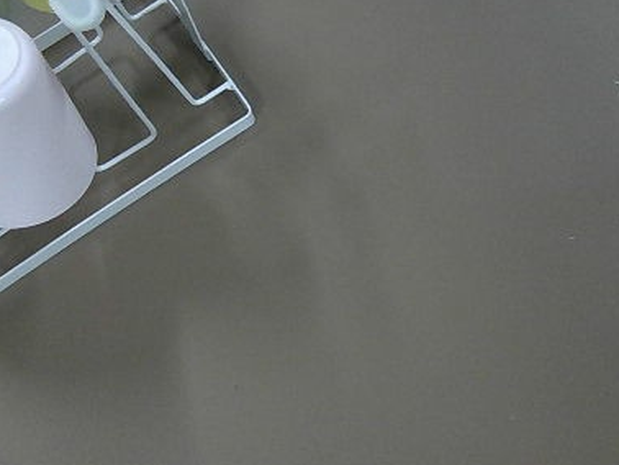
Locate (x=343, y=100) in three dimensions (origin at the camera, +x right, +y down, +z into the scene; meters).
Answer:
(0.021, -0.084, 0.480)

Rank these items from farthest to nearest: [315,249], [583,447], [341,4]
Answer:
[341,4] → [315,249] → [583,447]

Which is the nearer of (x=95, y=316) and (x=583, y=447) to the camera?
(x=583, y=447)

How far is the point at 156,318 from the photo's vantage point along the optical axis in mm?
453

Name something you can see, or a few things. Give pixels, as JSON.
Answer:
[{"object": "cup rack", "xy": [100, 131]}]

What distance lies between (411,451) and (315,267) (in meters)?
0.117

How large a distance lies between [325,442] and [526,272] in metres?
0.151

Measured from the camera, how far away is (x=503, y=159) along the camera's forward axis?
46.0cm

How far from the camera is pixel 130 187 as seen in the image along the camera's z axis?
0.475 metres

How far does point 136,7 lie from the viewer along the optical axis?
507mm

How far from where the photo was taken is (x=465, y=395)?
1.395 feet

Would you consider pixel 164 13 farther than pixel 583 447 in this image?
Yes

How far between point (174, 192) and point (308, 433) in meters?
0.166

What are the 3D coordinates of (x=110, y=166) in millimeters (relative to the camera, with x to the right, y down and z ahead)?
(-123, -41, 476)

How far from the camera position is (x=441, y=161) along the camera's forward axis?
46.3cm

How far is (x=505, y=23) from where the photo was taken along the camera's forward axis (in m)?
0.484

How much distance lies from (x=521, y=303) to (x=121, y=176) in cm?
25.4

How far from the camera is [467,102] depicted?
0.472 meters
